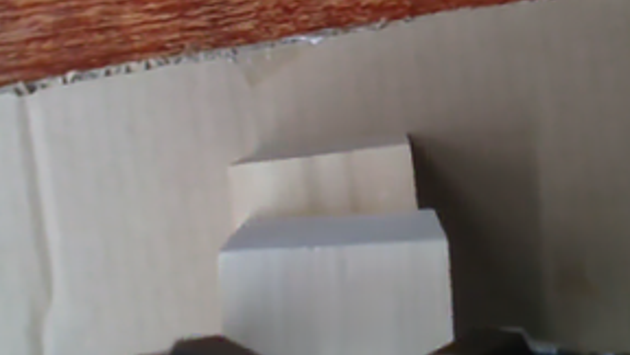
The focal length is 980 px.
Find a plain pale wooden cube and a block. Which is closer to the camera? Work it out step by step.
Plain pale wooden cube: pixel (355, 307), depth ≈ 25.0 cm
Block: pixel (342, 180), depth ≈ 30.6 cm
Compare the depths: 25.0 < 30.6
Answer: plain pale wooden cube
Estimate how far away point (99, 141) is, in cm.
36.8
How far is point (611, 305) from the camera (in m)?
0.37
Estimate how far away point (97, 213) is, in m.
0.37
